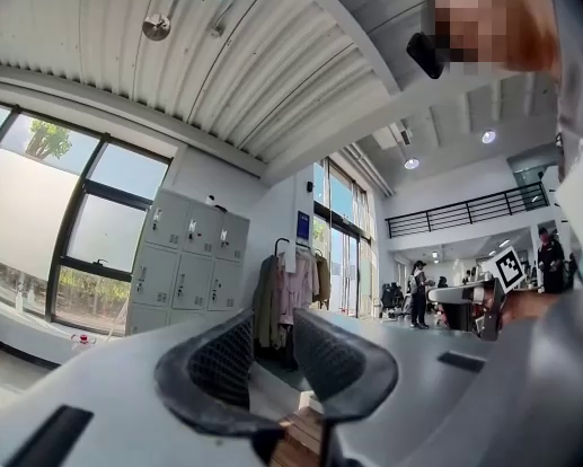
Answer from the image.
Question: depth of the point at [325, 160]
Answer: 439 centimeters

Question: What's the distance to the point at [146, 279] from the camera position?
Answer: 93 centimeters

Question: What's the camera's distance to the point at [196, 114]?
Answer: 151 centimeters

Question: Who's closer to the camera, the point at [332, 149] or the point at [152, 287]?
Answer: The point at [152, 287]

